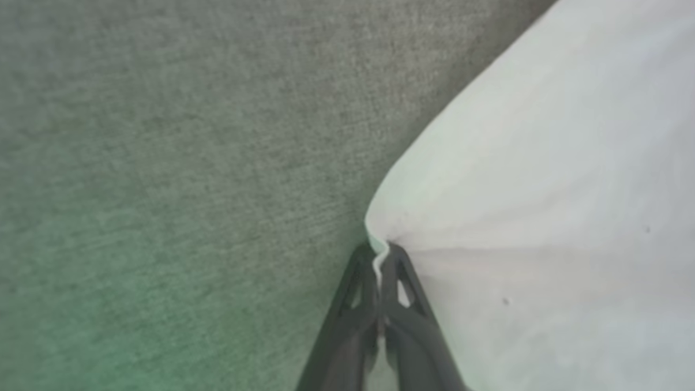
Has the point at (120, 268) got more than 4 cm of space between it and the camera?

Yes

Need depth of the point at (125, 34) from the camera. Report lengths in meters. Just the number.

0.064

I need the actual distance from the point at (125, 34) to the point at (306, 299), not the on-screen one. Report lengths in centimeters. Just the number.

5.9

